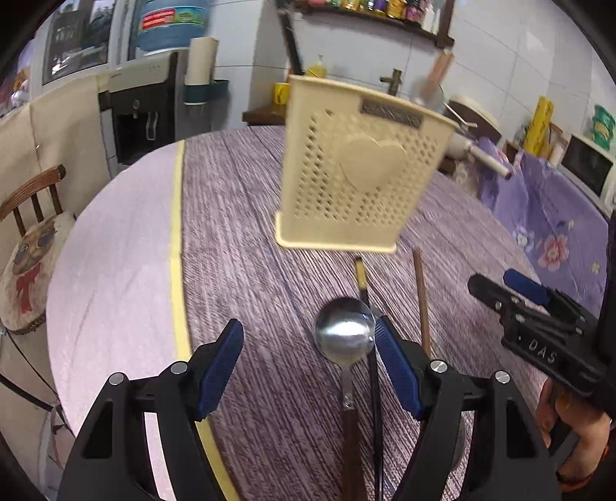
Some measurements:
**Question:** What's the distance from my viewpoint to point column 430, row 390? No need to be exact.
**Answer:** 63mm

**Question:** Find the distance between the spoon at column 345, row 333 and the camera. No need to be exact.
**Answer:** 153mm

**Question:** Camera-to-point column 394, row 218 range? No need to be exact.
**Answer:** 222mm

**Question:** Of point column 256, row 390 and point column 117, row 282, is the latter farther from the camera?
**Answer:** Yes

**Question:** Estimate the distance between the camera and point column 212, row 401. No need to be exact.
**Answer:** 67mm

